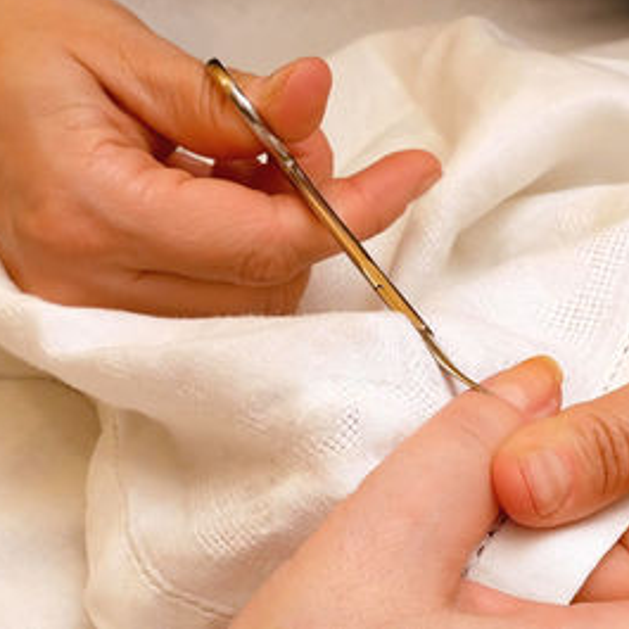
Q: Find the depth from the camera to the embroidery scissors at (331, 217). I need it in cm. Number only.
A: 38.2
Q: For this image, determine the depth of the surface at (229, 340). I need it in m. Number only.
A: 0.374
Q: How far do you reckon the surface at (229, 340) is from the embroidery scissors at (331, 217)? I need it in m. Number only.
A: 0.036
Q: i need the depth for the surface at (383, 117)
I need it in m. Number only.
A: 0.481
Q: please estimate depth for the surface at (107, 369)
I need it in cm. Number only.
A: 38.1
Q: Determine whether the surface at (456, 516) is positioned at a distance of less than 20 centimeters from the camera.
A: No
